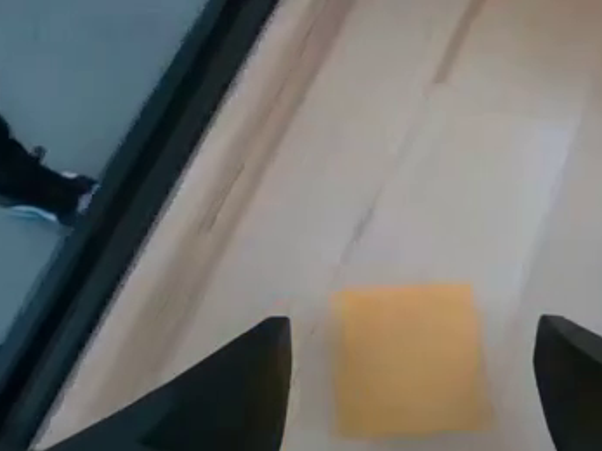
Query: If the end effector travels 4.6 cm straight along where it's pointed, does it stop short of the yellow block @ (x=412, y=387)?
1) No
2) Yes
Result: 1
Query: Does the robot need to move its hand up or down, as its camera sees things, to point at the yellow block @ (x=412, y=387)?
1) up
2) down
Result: 2
